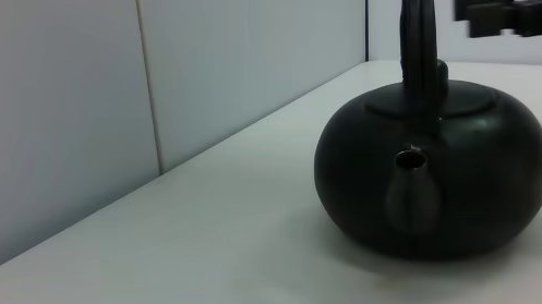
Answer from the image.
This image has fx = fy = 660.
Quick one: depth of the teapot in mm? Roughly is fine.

355 millimeters from the camera.

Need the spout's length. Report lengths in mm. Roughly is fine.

48 millimeters, roughly.

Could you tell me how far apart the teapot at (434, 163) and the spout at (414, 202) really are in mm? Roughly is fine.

Around 23 millimeters.

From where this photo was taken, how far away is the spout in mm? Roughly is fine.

354 millimeters from the camera.

